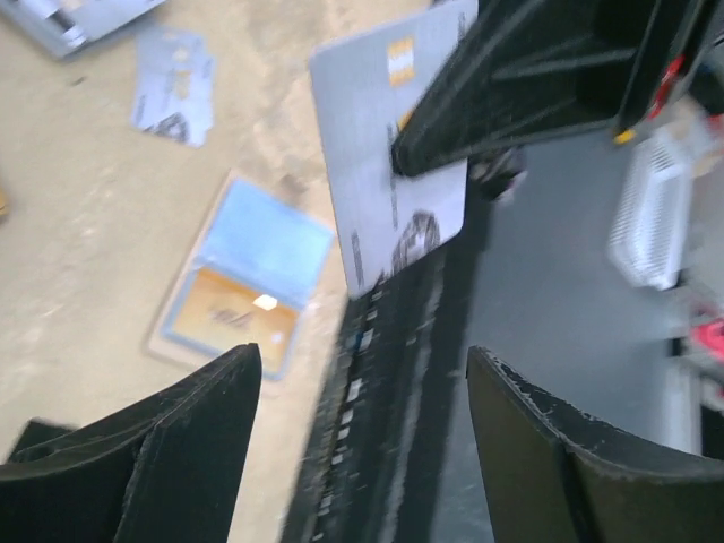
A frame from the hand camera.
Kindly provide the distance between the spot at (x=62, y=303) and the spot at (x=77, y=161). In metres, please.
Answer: 0.102 m
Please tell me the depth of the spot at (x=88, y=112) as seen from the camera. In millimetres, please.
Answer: 362 mm
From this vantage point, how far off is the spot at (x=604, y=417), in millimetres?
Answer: 587 mm
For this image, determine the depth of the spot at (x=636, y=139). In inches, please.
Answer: 31.1 in
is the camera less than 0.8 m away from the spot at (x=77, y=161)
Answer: yes
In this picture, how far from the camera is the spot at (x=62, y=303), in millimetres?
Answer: 327 mm
